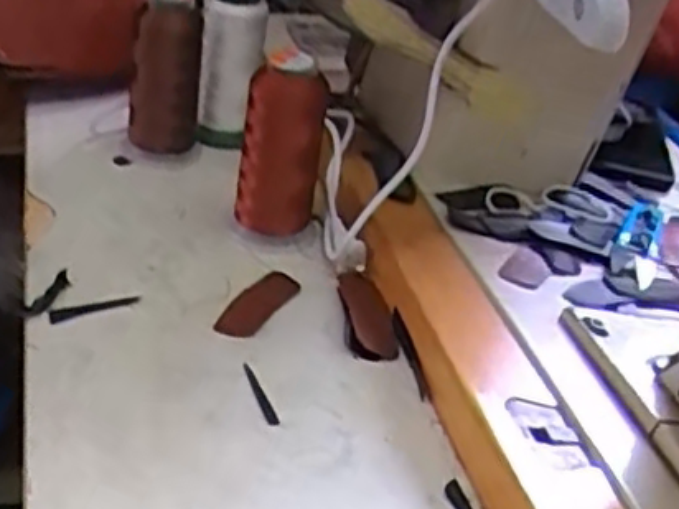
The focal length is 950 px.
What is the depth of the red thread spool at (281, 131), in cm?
58.2
